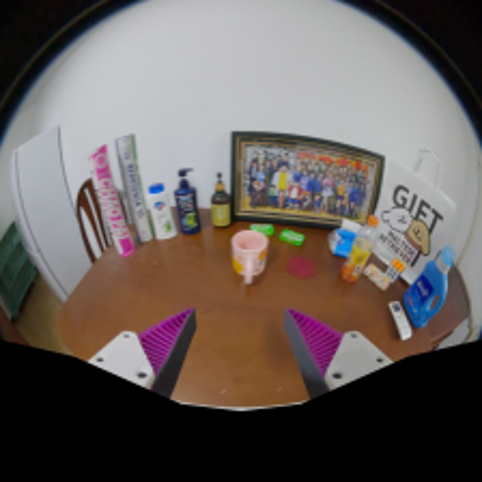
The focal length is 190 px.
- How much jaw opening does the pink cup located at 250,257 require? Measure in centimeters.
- Looks like 8.6 cm.
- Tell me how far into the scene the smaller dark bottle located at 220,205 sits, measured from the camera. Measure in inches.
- 25.7 in, roughly.
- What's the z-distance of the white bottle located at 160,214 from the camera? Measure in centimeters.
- The white bottle located at 160,214 sits about 60.0 cm away.
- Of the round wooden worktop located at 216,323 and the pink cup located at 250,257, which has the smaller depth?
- The round wooden worktop is the nearer one.
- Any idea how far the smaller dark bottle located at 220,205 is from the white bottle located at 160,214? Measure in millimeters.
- It comes to 214 mm.
